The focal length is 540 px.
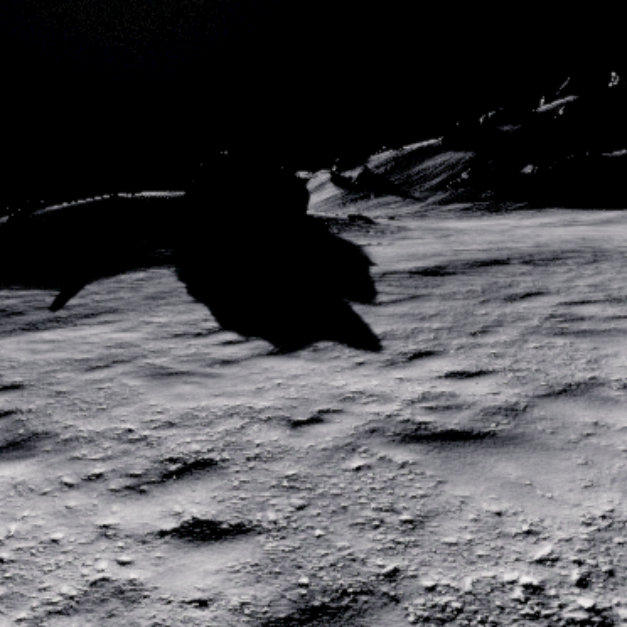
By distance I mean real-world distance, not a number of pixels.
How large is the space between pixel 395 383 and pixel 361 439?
1.71 meters

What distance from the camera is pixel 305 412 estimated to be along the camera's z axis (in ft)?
19.0

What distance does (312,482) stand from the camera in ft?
13.9

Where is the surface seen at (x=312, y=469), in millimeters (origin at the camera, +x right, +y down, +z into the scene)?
(-12, 1341, 4465)

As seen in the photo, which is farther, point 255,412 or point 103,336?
point 103,336

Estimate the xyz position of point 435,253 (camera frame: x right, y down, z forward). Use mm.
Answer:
(3533, -1618, 16967)

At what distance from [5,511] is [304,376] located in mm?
4076

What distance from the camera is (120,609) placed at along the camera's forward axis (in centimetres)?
279

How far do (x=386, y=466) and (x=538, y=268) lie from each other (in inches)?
410

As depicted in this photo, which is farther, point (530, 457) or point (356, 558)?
point (530, 457)

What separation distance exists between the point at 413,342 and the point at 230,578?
5778 mm

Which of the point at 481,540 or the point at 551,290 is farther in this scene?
the point at 551,290

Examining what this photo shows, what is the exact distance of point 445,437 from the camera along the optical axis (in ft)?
16.3

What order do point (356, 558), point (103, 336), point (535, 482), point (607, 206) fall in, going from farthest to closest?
point (607, 206)
point (103, 336)
point (535, 482)
point (356, 558)

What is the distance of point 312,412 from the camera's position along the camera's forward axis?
577 centimetres

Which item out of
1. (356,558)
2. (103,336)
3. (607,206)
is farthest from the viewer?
(607,206)

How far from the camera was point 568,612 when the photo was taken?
2787 millimetres

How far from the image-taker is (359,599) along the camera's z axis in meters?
2.92

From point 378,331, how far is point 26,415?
5600 mm

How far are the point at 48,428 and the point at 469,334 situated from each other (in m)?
6.11

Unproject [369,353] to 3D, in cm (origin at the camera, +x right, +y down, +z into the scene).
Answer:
(80, 63, 807)

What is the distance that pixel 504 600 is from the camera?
114 inches

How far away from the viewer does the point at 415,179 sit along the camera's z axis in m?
73.5
